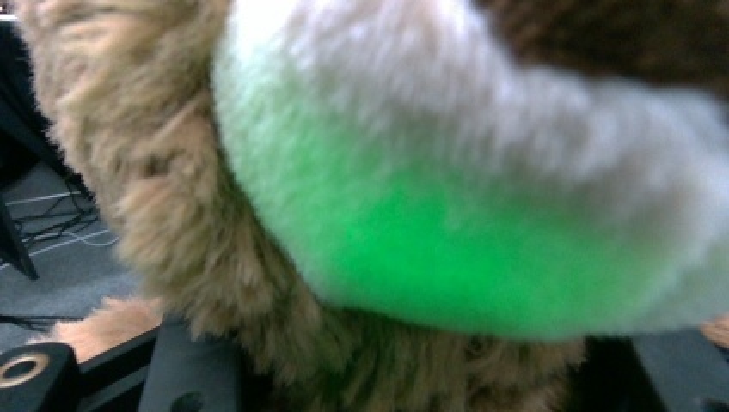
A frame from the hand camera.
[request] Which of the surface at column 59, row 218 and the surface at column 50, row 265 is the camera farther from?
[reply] The surface at column 59, row 218
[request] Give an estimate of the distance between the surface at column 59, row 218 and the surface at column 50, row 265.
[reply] ~0.35 meters
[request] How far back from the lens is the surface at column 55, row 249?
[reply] ~1.59 meters
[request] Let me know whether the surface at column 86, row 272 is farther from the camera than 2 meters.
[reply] Nope
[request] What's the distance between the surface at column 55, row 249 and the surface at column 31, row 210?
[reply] ~0.35 meters
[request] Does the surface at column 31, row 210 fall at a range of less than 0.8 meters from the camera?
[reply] Nope
